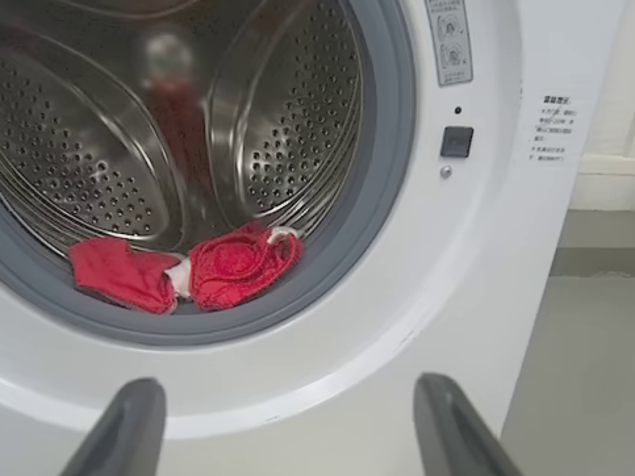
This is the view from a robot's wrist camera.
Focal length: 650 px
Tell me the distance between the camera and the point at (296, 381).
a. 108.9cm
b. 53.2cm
b
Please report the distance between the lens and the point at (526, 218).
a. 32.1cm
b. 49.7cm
b
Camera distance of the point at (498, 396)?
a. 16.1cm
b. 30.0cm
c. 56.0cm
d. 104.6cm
c
